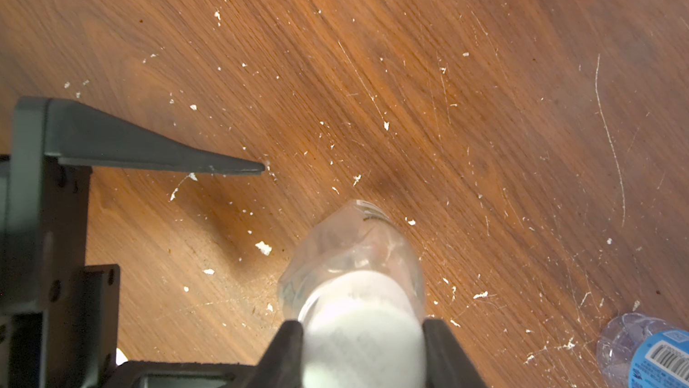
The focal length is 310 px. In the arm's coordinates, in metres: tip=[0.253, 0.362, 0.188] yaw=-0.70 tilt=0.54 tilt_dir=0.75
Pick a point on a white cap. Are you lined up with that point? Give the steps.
White cap: at (363, 357)
Spot straight below the gripper: (351, 337)
Offset right in the picture ≈ 0.002 m
Offset up in the picture ≈ -0.001 m
Picture right, in the arm's axes = (cos(yaw), sin(yaw)) = (cos(-0.70), sin(-0.70)) = (0.765, -0.644)
Picture up, in the arm's axes = (-sin(yaw), cos(yaw)) = (0.644, 0.765)
Move = offset right * picture right + offset up * picture up = 0.002 * (0.765, -0.644) + (-0.001) * (0.644, 0.765) = (0.001, -0.002) m
New position = tip + move = (0.253, 0.362) + (0.001, -0.002) = (0.254, 0.360) m
Length of the move = sqrt(0.001^2 + (-0.002)^2) = 0.002 m
Lined up (within 0.02 m)? 0.002 < 0.02, so yes
